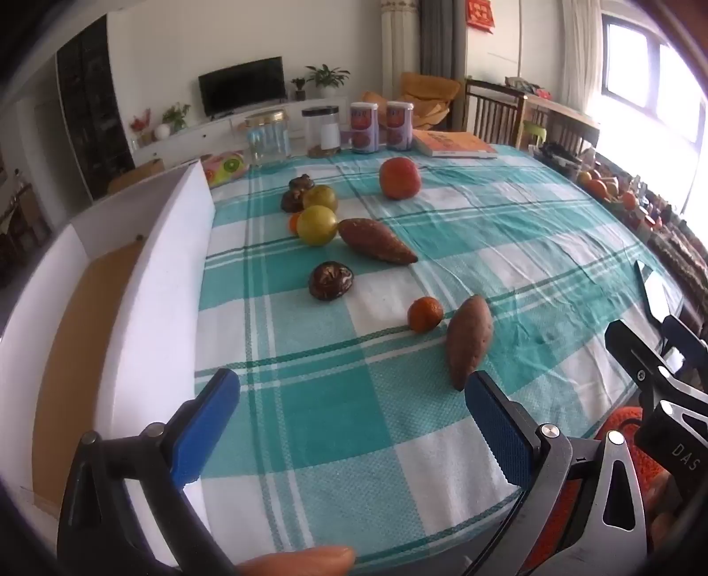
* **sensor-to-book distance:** 572 mm
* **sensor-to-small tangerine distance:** 223 mm
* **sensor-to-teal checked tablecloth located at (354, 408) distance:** 196 mm
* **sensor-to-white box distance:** 199 mm
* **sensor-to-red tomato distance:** 374 mm
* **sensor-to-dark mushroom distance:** 265 mm
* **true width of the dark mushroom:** 40 mm
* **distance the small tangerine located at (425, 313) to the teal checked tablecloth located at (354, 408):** 96 mm
